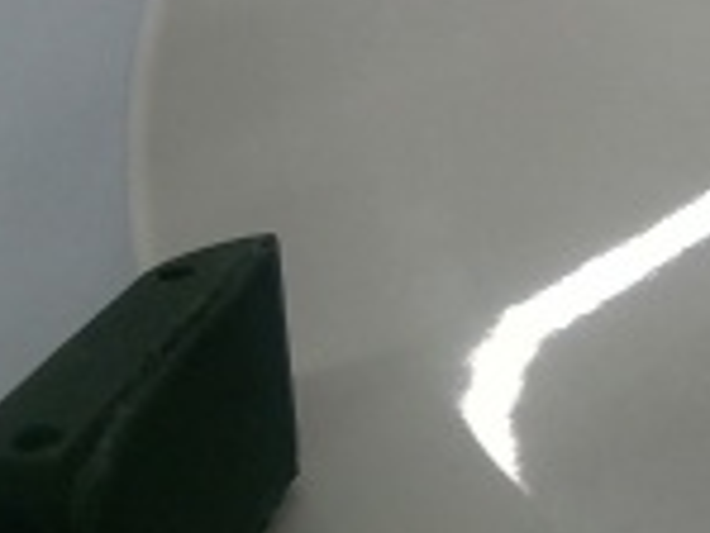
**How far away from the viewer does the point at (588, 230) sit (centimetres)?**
about 12.1 cm

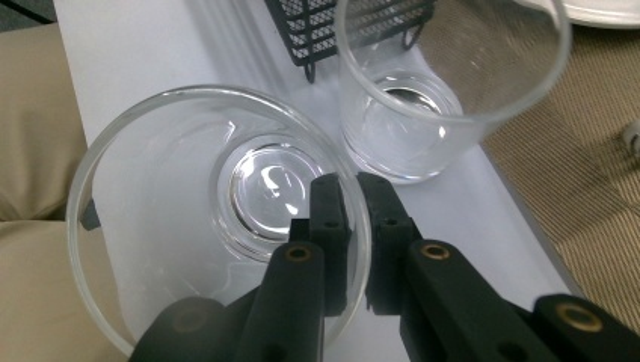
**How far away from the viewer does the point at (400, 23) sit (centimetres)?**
about 16.9 cm

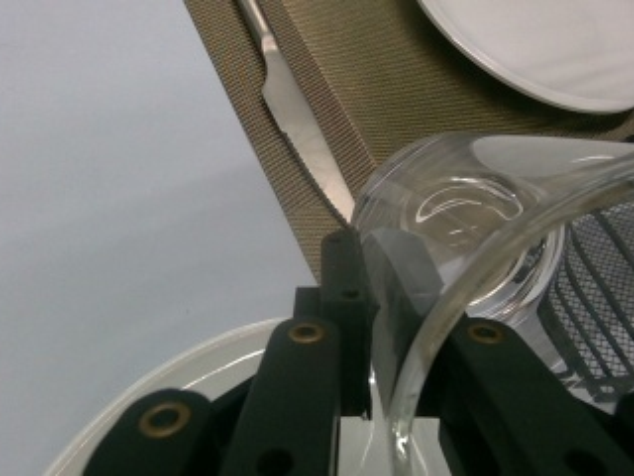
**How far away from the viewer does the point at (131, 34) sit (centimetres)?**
about 21.7 cm

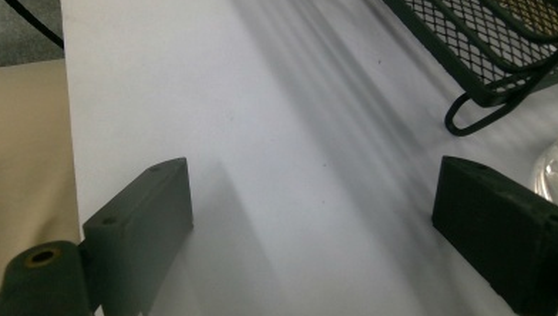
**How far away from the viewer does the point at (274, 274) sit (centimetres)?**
about 9.3 cm

